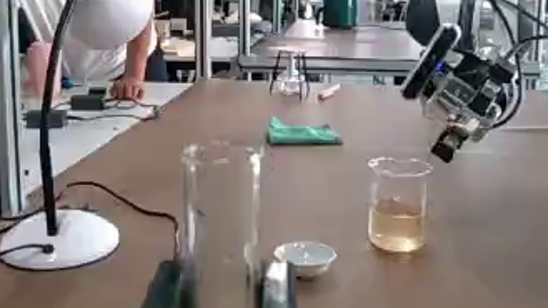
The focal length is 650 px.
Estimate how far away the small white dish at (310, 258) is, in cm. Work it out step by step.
Physical span ~ 5.9 cm
Edge pixels: (278, 260), (333, 260)
Span in pixels = 333 - 278 = 55 px
Distance from the camera = focal length * physical span / span in pixels = 650 * 5.9 / 55 = 69.7 cm
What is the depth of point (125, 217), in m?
0.872
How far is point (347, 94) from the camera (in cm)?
180.7
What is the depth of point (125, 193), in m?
0.966
